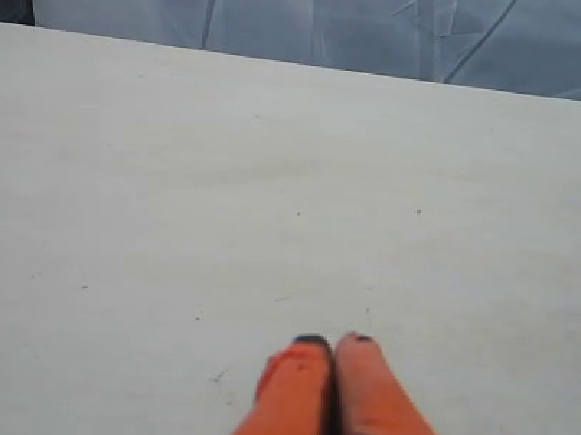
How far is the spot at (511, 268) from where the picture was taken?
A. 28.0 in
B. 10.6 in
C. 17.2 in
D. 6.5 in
C
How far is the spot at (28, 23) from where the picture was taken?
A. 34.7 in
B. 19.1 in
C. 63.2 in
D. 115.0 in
A
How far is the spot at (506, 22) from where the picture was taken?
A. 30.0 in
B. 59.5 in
A
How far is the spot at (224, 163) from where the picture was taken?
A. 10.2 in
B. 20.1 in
B
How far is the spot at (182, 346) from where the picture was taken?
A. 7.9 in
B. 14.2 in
B
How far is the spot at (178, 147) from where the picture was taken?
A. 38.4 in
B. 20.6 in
B
